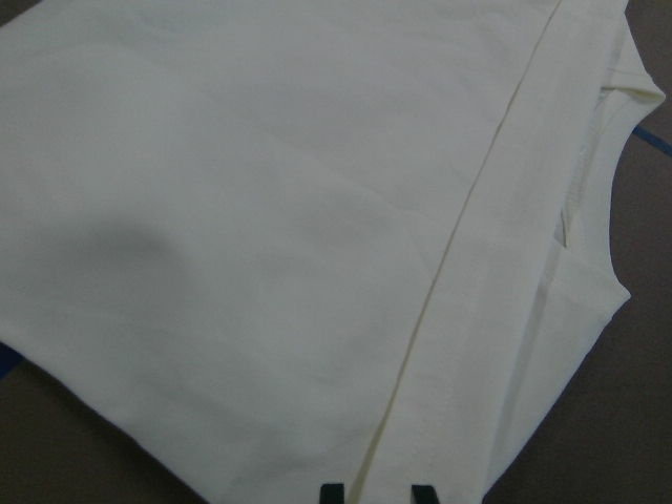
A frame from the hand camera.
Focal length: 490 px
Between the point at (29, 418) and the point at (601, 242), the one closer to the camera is the point at (29, 418).
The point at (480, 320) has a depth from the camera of 0.218 m.
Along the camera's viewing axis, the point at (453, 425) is 0.192 m out.
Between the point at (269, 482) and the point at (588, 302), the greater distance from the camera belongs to the point at (588, 302).
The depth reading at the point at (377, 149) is 0.250 m.
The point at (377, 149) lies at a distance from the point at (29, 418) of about 0.186 m.
